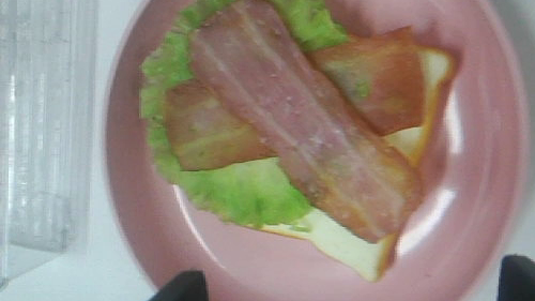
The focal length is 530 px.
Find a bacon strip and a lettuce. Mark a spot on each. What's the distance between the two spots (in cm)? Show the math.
Bacon strip: pixel (350, 174), depth ~ 23.4 cm
Lettuce: pixel (250, 193), depth ~ 25.7 cm
Offset across the image ~ 4.9 cm
Depth offset = 25.7 - 23.4 = 2.3 cm
Total distance = sqrt(offset across the image**2 + depth offset**2) = sqrt(4.9**2 + 2.3**2) = 5.4 cm
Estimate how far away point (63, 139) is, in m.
0.319
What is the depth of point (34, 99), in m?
0.322
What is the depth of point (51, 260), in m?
0.332
